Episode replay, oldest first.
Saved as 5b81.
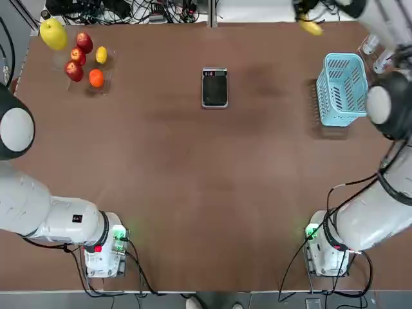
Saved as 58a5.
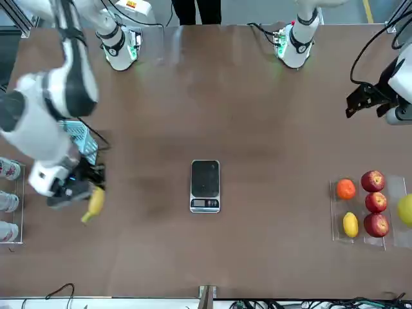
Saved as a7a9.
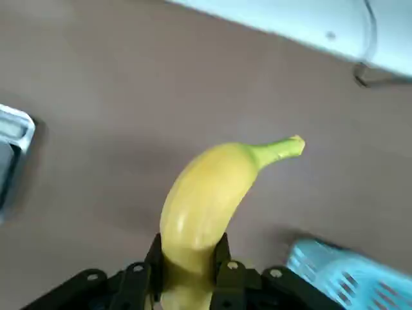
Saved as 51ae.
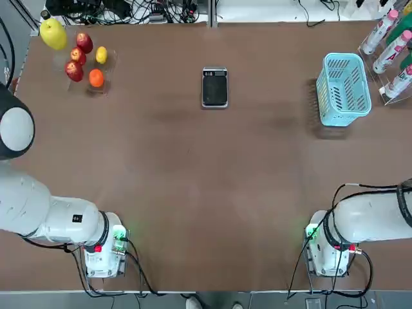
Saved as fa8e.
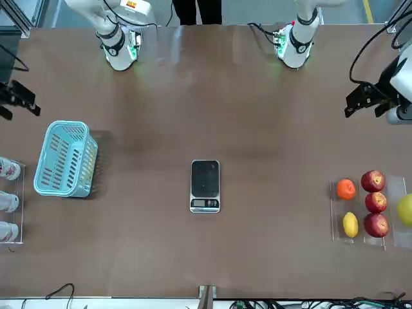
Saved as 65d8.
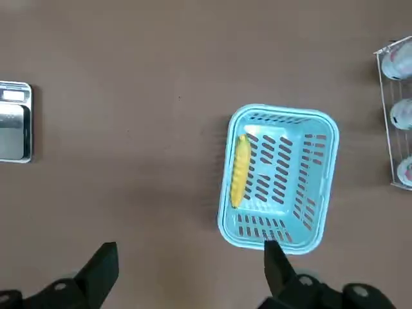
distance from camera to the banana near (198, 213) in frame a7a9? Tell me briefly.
Depth: 125 mm.

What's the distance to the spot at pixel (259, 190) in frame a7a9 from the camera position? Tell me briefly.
It's roughly 478 mm from the lens.

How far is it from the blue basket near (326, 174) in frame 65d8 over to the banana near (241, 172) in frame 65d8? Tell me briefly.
About 185 mm, straight-line.

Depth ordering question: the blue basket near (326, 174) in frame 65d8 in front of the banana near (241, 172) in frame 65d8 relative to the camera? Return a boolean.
True

